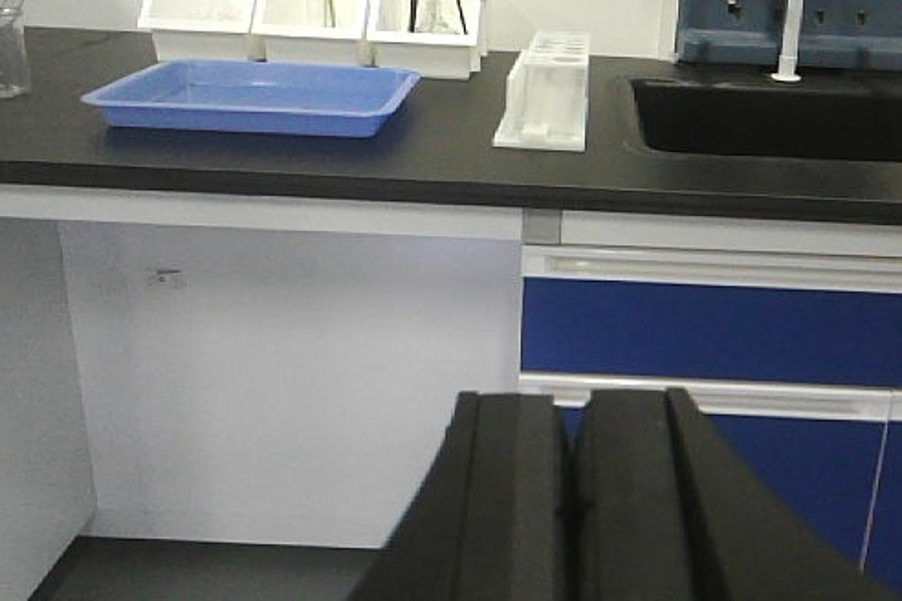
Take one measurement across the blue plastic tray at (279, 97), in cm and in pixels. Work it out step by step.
True size ~ 33.2 cm
Endpoints: (100, 89), (400, 104)
Size in pixels = sqrt((400 - 100)**2 + (104 - 89)**2) = 300 px
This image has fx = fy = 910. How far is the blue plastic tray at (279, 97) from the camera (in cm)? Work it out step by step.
Depth = focal length * true size / size in pixels = 910 * 33.2 / 300 = 100.7 cm
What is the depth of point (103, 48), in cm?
140.5
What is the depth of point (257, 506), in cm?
144.5
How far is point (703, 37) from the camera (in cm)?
147.4
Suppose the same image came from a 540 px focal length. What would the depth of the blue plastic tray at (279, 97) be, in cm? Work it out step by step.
Depth = focal length * true size / size in pixels = 540 * 33.2 / 300 = 59.8 cm
